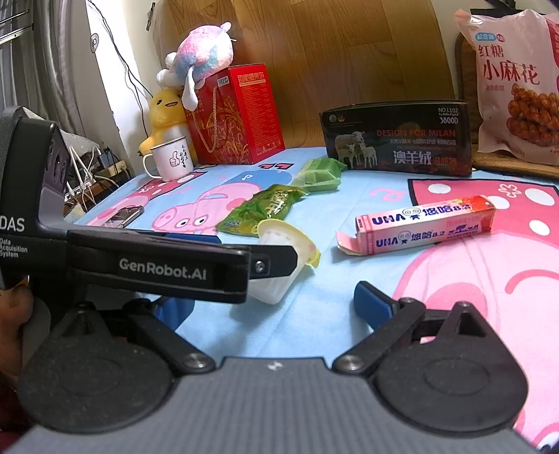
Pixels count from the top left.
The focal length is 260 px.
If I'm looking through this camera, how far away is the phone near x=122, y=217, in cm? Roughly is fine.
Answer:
~40 cm
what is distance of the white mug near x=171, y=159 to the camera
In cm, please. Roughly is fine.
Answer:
~53 cm
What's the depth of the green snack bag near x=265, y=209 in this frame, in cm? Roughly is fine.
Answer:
~27 cm
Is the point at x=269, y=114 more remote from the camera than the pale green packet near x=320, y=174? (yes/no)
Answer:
Yes
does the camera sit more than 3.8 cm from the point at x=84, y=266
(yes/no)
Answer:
Yes
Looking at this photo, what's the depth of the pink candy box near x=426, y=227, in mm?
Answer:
~161 mm
